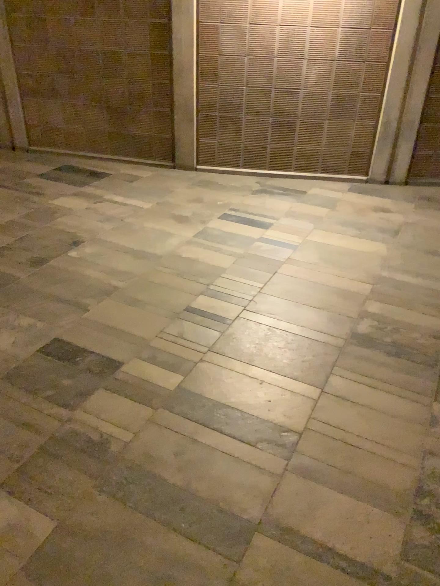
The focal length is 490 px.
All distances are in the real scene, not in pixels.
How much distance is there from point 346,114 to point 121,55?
2164 millimetres

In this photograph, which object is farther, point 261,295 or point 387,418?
point 261,295

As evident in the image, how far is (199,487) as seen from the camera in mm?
1791

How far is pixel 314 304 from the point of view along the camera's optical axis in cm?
287

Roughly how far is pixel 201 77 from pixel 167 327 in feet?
9.31

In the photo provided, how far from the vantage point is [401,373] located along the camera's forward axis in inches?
93.5

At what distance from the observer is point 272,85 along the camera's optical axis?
443 cm

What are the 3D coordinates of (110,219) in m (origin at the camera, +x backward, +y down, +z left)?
(-3.85, -0.53, 0.86)

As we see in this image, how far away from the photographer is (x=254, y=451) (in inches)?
76.5

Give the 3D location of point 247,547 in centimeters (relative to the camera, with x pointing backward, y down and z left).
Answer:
(-161, 86, -9)

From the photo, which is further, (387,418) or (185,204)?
(185,204)

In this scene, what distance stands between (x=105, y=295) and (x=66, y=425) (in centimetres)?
103

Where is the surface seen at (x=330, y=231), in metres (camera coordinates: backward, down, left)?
(-3.79, -0.43, -0.86)

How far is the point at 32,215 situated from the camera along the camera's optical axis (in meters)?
3.89

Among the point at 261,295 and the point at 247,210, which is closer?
the point at 261,295

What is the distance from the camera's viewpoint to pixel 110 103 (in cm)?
480

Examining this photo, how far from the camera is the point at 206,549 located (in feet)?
5.24

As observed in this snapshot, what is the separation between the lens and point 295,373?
92.7 inches

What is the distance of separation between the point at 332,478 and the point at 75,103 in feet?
14.5

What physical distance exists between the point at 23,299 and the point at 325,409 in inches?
71.4

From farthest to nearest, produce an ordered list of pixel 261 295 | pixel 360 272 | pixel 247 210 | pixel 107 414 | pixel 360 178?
pixel 360 178, pixel 247 210, pixel 360 272, pixel 261 295, pixel 107 414

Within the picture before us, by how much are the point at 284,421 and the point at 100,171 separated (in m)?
3.52

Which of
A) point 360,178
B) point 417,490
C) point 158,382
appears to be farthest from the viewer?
point 360,178
